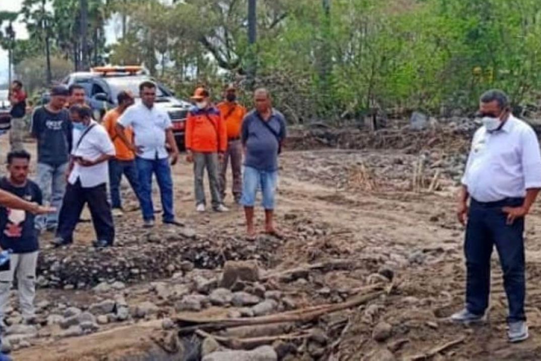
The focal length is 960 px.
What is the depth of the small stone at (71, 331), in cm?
828.1
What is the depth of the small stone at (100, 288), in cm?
967.2
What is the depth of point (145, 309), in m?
8.773
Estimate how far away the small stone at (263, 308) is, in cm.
847.7
